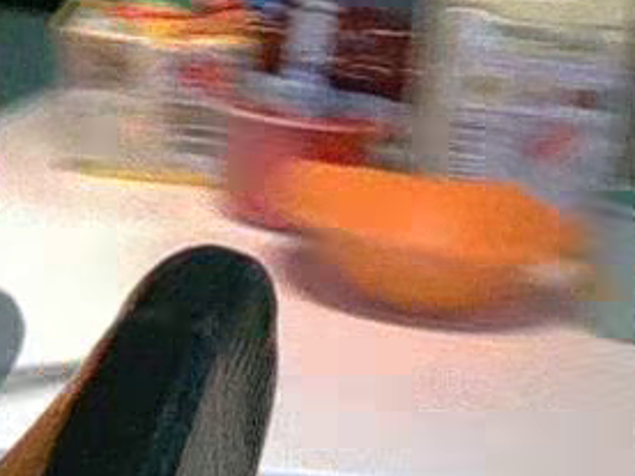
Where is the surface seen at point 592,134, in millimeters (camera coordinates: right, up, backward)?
(192, 72, -634)

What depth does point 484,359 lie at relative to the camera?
46.8 cm

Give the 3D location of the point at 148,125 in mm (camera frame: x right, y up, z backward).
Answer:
(-132, 89, -751)

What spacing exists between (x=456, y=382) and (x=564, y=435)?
60 mm

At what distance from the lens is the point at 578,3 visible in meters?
0.641

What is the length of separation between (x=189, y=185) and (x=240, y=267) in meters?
0.666

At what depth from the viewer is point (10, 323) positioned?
44.2 cm

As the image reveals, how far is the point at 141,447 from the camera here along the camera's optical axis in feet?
0.219

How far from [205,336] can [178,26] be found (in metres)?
0.693

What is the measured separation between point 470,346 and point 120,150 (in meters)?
0.375

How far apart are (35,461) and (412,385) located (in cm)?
37.3

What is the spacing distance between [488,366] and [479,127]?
231 millimetres

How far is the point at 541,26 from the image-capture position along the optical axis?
62.9cm

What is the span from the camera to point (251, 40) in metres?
0.732

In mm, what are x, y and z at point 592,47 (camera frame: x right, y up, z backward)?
(190, 132, -627)

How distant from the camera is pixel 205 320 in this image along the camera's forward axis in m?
0.083

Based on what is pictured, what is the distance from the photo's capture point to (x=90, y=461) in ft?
0.217

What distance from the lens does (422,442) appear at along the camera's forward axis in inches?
14.97
